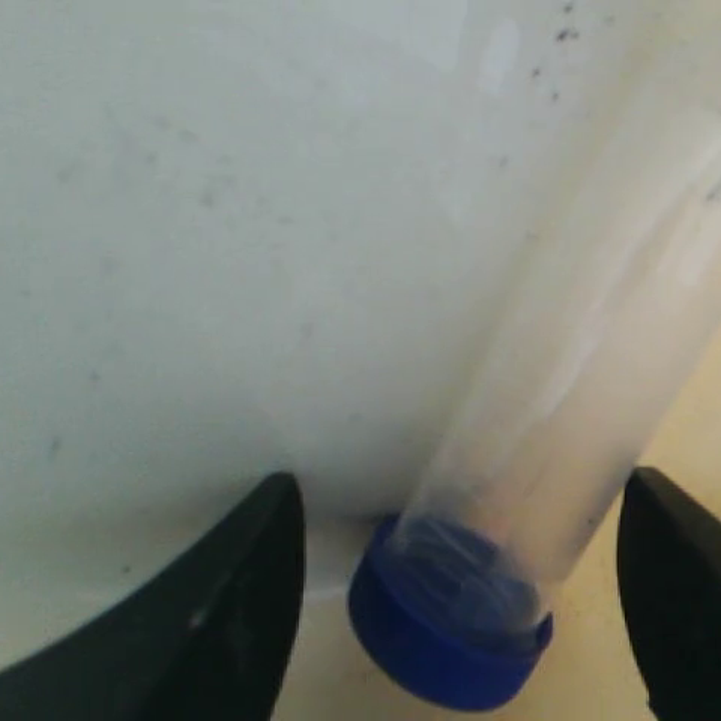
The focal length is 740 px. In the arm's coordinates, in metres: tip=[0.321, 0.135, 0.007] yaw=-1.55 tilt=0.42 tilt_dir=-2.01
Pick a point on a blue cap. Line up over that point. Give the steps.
Blue cap: at (440, 639)
Going straight down, the gripper lands at: (456, 525)
Error right in the image ~ -0.008 m
Error up in the image ~ -0.004 m
Image right, in the arm's axes = (cos(yaw), sin(yaw)) = (cos(-1.55), sin(-1.55)) = (0.021, -1.000)
Image up, in the arm's axes = (-sin(yaw), cos(yaw)) = (1.000, 0.021)
Move = error right * image right + error up * image up = -0.008 * (0.021, -1.000) + (-0.004) * (1.000, 0.021) = (-0.004, 0.008) m
Goal = tip + move = (0.321, 0.135) + (-0.004, 0.008) = (0.317, 0.143) m
Distance to move = sqrt((-0.004)**2 + 0.008**2) = 0.009 m
Lined up to begin with (within 0.02 m)? 0.009 < 0.02, so yes
